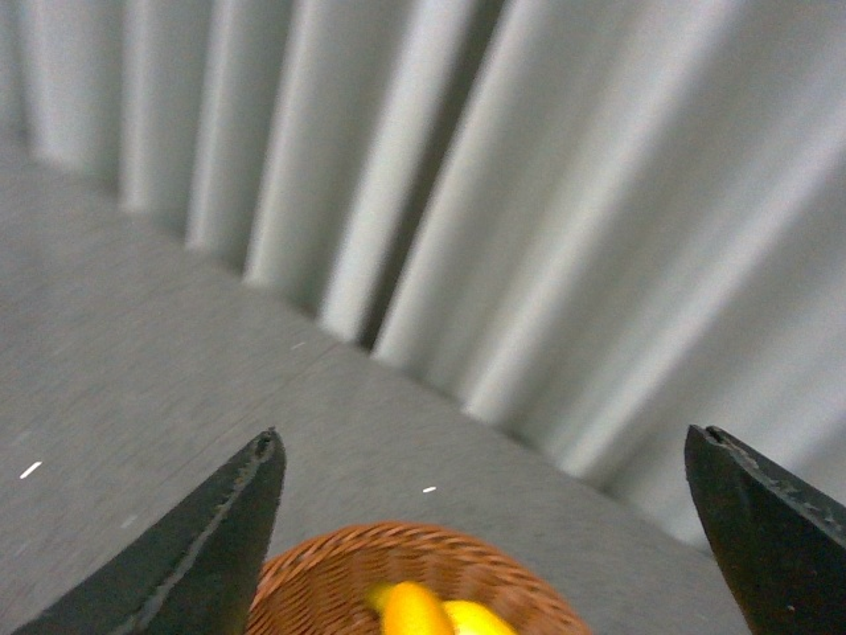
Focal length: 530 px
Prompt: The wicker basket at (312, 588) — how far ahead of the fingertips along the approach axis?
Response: About 11.2 cm

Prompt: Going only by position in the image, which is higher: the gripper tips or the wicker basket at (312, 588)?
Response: The gripper tips

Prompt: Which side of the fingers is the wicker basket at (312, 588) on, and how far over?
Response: 7.4 cm left

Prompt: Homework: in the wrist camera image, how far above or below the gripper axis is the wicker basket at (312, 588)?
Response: 21.9 cm down

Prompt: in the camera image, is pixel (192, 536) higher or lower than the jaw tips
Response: Lower

